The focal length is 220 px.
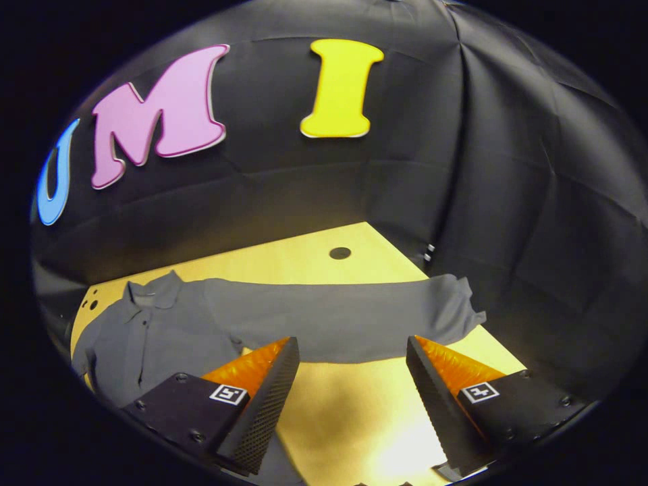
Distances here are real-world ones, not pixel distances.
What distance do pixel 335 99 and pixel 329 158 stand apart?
165 millimetres

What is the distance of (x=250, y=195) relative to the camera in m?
0.485

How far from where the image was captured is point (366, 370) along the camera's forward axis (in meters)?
0.251

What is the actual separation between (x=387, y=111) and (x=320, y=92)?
17.7 centimetres

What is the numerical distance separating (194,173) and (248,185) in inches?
5.50

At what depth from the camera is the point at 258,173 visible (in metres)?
0.453

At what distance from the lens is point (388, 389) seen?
21.9 centimetres

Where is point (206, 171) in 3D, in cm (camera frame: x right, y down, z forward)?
(-26.9, -18.0, 41.3)

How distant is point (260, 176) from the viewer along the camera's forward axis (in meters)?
0.460

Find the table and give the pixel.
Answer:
[336, 270]

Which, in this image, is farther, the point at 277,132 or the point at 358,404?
the point at 277,132

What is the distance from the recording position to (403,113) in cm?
43.6

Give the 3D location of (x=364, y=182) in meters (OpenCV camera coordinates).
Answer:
(0.104, -0.180, 0.540)

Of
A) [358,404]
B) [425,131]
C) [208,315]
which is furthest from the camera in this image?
[425,131]

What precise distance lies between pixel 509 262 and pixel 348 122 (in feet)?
2.087

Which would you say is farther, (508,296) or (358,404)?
(508,296)

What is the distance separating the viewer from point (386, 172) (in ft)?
1.751

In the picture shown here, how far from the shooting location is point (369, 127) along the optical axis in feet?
1.443
